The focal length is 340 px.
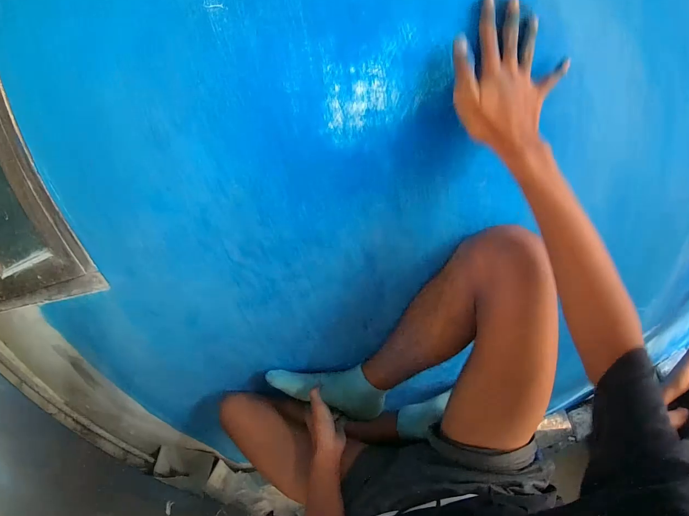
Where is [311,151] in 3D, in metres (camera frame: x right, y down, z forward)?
(-0.037, -0.120, 0.369)

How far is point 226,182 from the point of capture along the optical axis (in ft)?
1.275

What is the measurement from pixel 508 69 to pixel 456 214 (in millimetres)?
201

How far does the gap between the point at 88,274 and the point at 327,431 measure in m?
0.506

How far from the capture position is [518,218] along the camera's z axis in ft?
1.375

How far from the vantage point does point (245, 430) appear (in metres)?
0.592

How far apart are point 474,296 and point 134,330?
2.048ft

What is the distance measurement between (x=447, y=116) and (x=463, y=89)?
2.08 inches

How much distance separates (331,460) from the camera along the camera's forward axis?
478mm

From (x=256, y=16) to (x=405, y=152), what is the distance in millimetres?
224

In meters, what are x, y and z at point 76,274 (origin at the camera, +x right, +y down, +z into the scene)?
(-0.502, 0.036, 0.487)

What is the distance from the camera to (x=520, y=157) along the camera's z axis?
279mm

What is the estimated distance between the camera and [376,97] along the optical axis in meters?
0.329

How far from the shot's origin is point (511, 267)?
13.55 inches

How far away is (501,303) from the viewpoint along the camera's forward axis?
0.356m

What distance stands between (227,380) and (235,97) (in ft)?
1.909

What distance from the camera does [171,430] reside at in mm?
916

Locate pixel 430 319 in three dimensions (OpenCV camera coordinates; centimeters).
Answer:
(12.2, 8.8, 46.7)
